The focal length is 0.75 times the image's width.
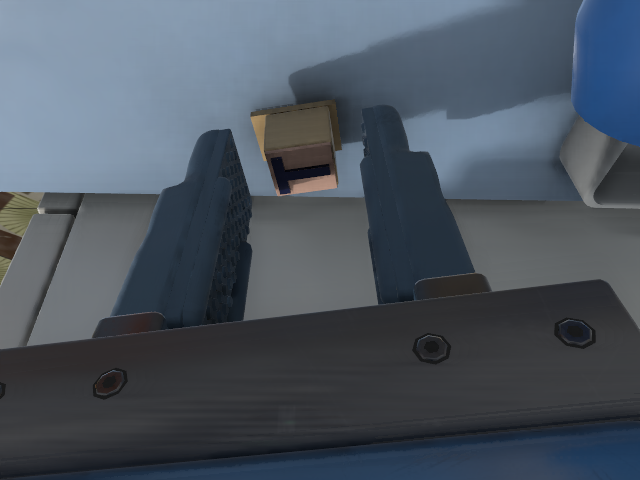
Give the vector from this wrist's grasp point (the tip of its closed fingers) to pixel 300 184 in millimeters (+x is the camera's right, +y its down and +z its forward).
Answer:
(-1, 7, 11)

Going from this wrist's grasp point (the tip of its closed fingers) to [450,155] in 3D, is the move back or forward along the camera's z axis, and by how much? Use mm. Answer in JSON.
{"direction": "forward", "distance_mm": 37}

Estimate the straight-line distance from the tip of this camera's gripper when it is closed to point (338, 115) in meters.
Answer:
0.030

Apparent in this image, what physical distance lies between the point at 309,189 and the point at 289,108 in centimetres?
2.9

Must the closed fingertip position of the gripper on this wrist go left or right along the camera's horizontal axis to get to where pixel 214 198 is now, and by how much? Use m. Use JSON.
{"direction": "left", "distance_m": 0.020}

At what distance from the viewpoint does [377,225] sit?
0.099m

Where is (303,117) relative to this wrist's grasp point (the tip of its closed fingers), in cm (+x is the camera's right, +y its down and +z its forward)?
(0.0, -1.5, 0.9)

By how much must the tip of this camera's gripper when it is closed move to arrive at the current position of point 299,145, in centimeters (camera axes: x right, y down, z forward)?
(-0.1, -0.4, 0.1)

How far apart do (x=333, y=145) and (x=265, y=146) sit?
0.94 inches

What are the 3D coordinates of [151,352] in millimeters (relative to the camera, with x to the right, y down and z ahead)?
(-24, 16, 68)

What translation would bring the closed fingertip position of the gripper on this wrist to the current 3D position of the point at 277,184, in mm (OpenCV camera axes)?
(-9, 7, 9)

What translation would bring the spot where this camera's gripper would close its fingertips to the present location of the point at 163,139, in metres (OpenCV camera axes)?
(-0.052, -0.011, 0.025)

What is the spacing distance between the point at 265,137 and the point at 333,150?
2.3 cm

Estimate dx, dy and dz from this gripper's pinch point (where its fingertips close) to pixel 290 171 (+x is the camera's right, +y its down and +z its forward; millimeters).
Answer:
(-4, 3, 5)

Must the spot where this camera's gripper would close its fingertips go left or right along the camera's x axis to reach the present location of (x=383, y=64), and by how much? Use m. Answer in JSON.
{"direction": "right", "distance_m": 0.026}

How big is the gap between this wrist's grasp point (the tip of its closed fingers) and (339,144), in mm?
29

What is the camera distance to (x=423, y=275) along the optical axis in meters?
0.084

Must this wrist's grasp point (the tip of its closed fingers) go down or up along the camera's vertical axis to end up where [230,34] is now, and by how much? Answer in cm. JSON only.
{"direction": "up", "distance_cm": 3.7}

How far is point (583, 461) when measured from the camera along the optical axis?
0.158 feet

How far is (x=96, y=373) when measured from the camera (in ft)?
0.219
